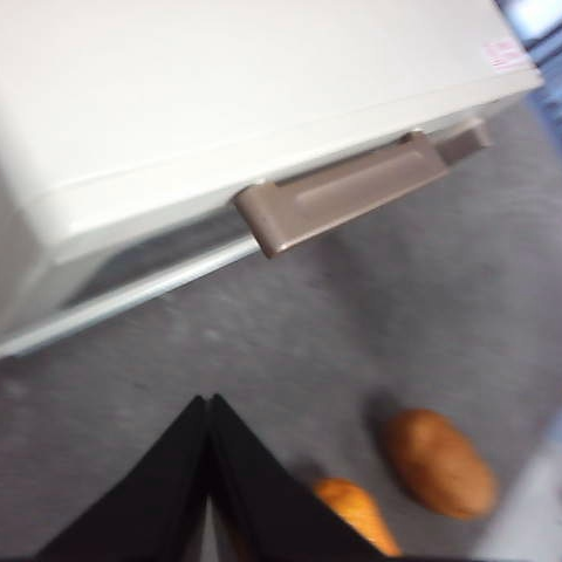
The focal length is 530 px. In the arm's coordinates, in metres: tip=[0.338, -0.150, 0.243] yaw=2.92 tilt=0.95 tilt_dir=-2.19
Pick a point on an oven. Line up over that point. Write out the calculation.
Oven: at (178, 105)
Where the gripper would land: (22, 502)
Gap right in the image ≈ -0.010 m, ignoring height (the point only appears right of the landing spot because of the viewpoint)
Gap up in the image ≈ 0.096 m
Image right, in the arm's axes = (cos(yaw), sin(yaw)) = (cos(2.92), sin(2.92)) = (-0.976, 0.220)
Image up, in the arm's axes = (-sin(yaw), cos(yaw)) = (-0.220, -0.976)
Move = gap right × image right + gap up × image up = -0.010 × (-0.976, 0.220) + 0.096 × (-0.220, -0.976) = (-0.011, -0.096) m
Goal = tip + move = (0.338, -0.150) + (-0.011, -0.096) = (0.327, -0.246) m
Length of the move = √((-0.011)² + (-0.096)²) = 0.097 m
Already lined up (within 0.02 m)? 0.097 ≥ 0.02, so no
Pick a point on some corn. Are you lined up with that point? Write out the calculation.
Corn: at (358, 515)
Where the gripper would land: (22, 502)
Gap right in the image ≈ 0.210 m
Gap up in the image ≈ -0.002 m
Image right, in the arm's axes = (cos(yaw), sin(yaw)) = (cos(2.92), sin(2.92)) = (-0.976, 0.220)
Image up, in the arm's axes = (-sin(yaw), cos(yaw)) = (-0.220, -0.976)
Move = gap right × image right + gap up × image up = 0.210 × (-0.976, 0.220) + (-0.002) × (-0.220, -0.976) = (-0.205, 0.048) m
Goal = tip + move = (0.338, -0.150) + (-0.205, 0.048) = (0.133, -0.102) m
Length of the move = √((-0.205)² + 0.048²) = 0.211 m
Lined up (within 0.02 m)? 0.211 ≥ 0.02, so no
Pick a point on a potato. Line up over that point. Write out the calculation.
Potato: at (437, 463)
Where the gripper would land: (22, 502)
Gap right in the image ≈ 0.288 m
Gap up in the image ≈ 0.036 m
Image right, in the arm's axes = (cos(yaw), sin(yaw)) = (cos(2.92), sin(2.92)) = (-0.976, 0.220)
Image up, in the arm's axes = (-sin(yaw), cos(yaw)) = (-0.220, -0.976)
Move = gap right × image right + gap up × image up = 0.288 × (-0.976, 0.220) + 0.036 × (-0.220, -0.976) = (-0.289, 0.028) m
Goal = tip + move = (0.338, -0.150) + (-0.289, 0.028) = (0.049, -0.122) m
Length of the move = √((-0.289)² + 0.028²) = 0.290 m
Already lined up (within 0.02 m)? 0.290 ≥ 0.02, so no
